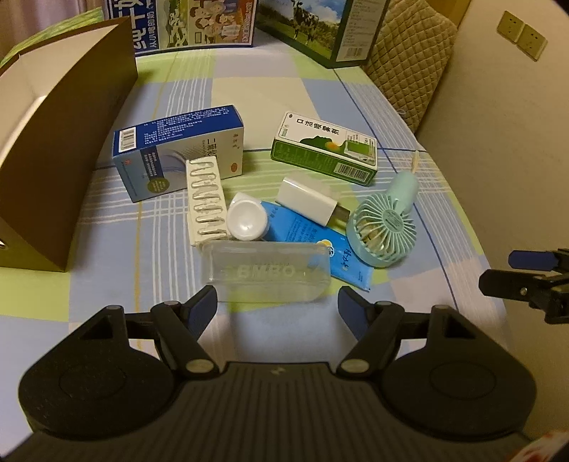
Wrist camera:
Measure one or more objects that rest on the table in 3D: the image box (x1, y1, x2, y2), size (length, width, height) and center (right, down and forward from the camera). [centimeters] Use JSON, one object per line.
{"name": "teal handheld fan", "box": [346, 151, 419, 268], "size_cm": [14.4, 6.1, 4.1], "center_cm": [11.8, -1.9, 25.5]}

